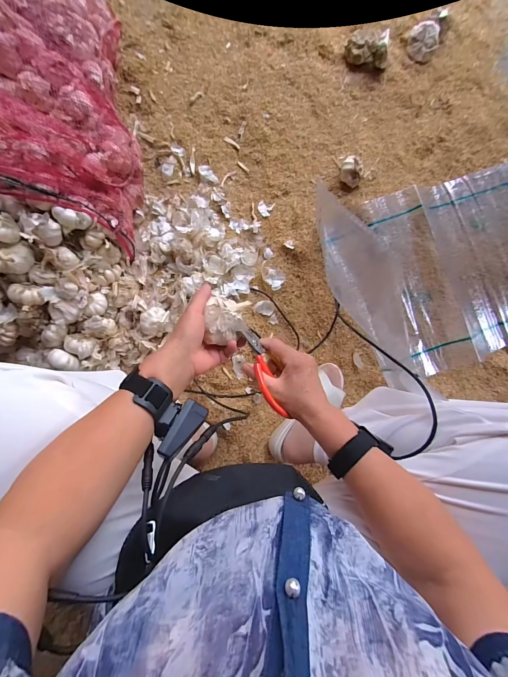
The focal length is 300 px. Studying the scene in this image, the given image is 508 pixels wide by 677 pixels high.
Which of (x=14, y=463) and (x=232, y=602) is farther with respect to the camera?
(x=14, y=463)

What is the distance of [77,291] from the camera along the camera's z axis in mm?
595

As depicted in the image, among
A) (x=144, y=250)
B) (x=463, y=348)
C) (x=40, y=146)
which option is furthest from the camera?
(x=463, y=348)

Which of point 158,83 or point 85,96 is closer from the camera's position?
point 85,96

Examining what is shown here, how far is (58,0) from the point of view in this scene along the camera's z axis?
1.823 ft

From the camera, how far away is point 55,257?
0.569m

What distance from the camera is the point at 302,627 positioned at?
17.8 centimetres

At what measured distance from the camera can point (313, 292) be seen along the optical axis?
72.5 centimetres

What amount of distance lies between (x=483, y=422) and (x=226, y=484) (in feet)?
1.071

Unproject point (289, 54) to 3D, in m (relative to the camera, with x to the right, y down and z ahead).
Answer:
(0.089, -0.708, 0.743)

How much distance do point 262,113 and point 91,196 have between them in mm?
462

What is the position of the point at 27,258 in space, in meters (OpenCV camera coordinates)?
(-0.427, -0.150, 0.561)

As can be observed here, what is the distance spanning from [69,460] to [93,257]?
1.504 feet

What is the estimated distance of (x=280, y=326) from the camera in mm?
727

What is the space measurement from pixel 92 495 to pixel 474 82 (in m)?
1.209

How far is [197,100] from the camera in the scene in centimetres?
72.7

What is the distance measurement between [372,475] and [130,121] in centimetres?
88.2

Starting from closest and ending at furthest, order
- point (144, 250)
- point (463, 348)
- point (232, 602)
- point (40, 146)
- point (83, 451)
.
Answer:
point (232, 602), point (83, 451), point (40, 146), point (144, 250), point (463, 348)

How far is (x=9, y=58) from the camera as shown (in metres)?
0.518

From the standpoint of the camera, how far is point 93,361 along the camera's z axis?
626 mm

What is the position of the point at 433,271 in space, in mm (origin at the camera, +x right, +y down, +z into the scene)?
(448, -167, 744)

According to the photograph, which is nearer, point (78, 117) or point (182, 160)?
point (78, 117)

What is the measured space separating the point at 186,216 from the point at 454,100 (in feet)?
2.506
